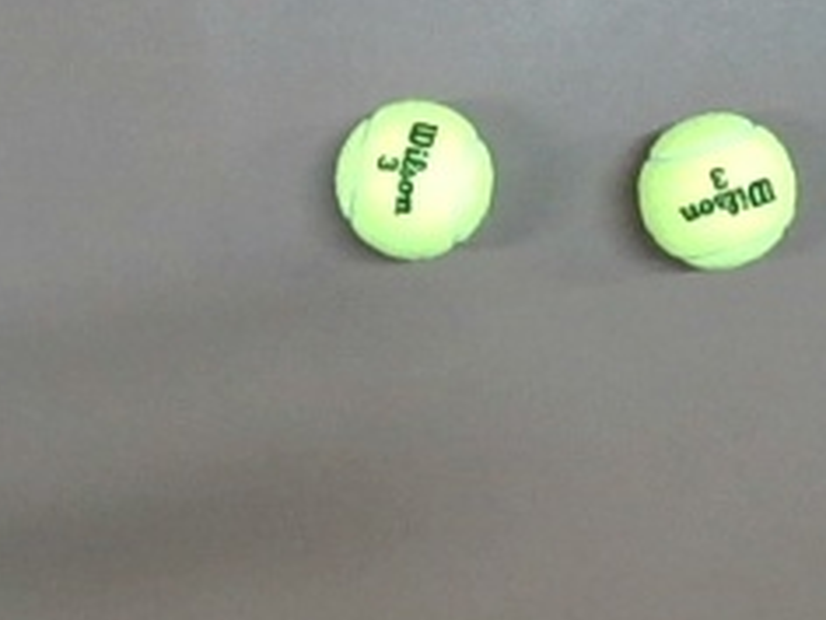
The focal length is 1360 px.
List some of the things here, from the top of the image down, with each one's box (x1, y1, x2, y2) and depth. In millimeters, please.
yellow tennis ball: [336, 102, 494, 259], 568 mm
yellow tennis ball: [637, 112, 798, 270], 572 mm

